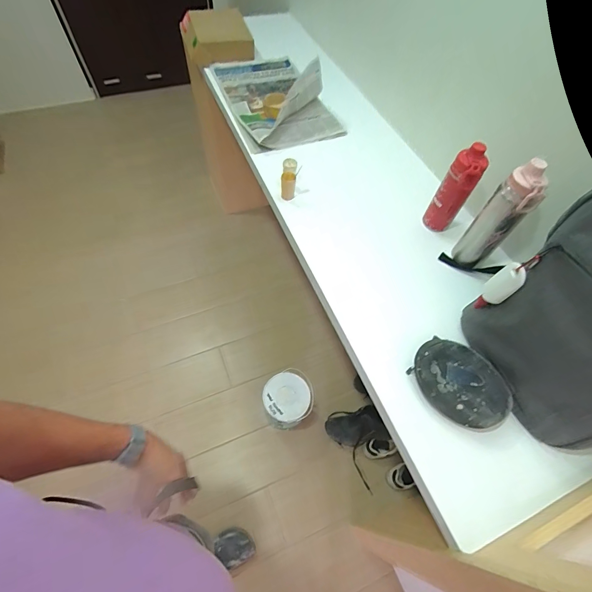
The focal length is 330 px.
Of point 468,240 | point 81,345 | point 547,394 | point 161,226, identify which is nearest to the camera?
point 547,394

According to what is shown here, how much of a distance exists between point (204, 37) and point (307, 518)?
5.598 feet

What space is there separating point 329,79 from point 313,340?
0.985 m

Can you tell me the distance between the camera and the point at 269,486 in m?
1.217

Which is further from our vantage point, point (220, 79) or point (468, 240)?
point (220, 79)

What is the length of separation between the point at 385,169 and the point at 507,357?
32.30 inches

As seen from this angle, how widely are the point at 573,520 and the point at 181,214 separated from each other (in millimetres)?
1946

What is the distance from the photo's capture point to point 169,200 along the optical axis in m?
1.957

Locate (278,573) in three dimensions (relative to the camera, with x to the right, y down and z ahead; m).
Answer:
(-0.057, 0.921, 1.099)

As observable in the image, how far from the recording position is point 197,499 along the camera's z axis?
3.872ft

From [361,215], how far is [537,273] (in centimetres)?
80.7

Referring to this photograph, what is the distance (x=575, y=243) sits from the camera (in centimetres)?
46.2

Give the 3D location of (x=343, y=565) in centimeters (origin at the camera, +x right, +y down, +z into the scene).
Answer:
(15.8, 89.6, 110.4)

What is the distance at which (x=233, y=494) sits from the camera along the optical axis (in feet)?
3.950

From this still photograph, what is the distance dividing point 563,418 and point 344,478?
0.871 meters

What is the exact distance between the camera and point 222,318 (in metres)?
1.570

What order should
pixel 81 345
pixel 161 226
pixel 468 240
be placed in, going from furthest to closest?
pixel 161 226 → pixel 81 345 → pixel 468 240

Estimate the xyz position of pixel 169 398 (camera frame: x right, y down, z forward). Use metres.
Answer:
(-0.516, 0.416, 1.347)

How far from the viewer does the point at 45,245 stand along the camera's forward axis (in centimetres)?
174.7

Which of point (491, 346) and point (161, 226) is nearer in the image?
point (491, 346)

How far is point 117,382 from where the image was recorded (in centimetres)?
134.8

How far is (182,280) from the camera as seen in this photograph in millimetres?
1625

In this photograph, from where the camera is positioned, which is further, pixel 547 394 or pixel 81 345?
pixel 81 345
